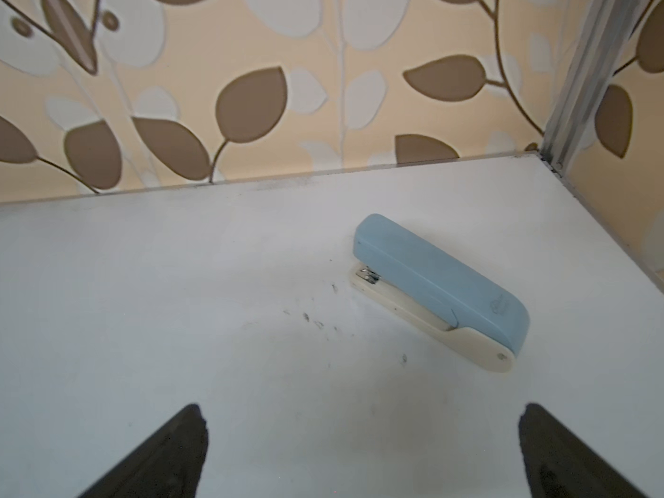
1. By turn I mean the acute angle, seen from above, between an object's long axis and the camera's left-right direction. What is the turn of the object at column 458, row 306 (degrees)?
42 degrees
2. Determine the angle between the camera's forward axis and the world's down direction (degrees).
45 degrees
